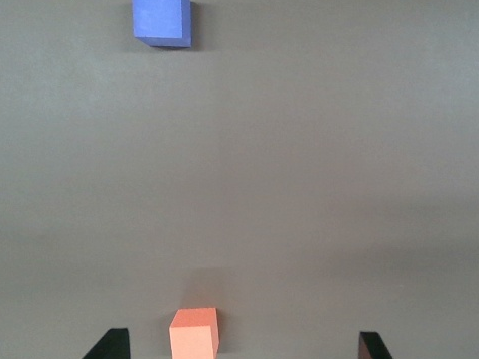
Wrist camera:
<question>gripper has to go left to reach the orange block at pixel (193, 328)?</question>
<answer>yes</answer>
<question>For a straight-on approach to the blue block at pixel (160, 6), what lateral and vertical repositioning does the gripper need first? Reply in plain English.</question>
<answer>Just 12 cm to the left and 25 cm up.</answer>
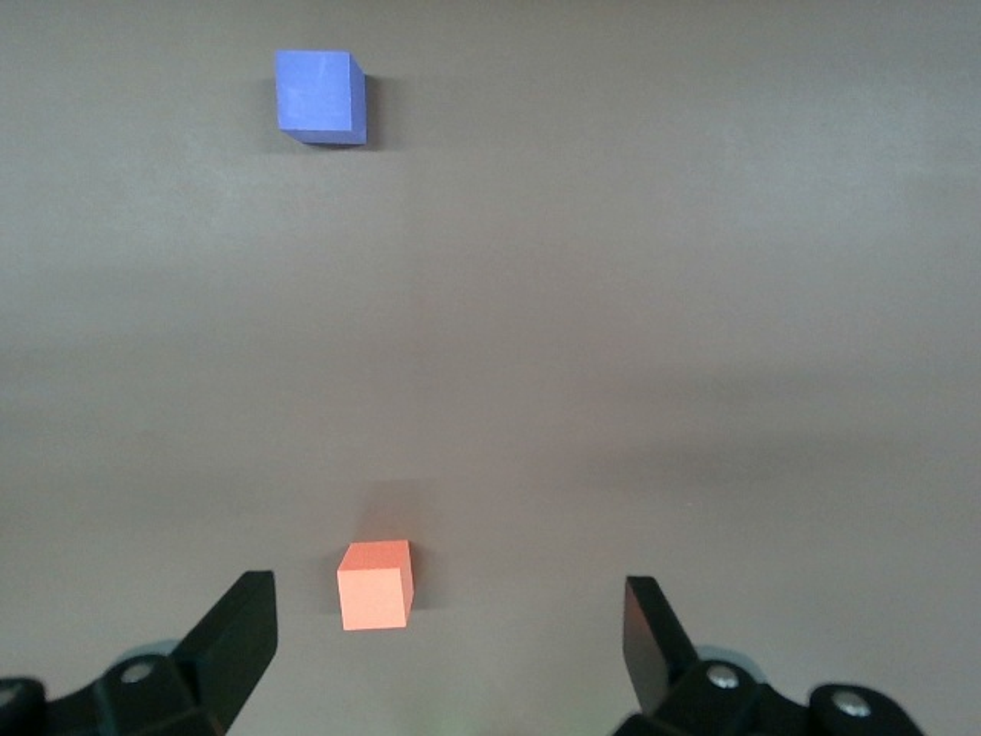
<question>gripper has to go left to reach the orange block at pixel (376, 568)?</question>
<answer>yes</answer>
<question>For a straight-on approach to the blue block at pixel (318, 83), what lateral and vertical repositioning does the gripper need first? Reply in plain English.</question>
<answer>Just 13 cm to the left and 25 cm up.</answer>
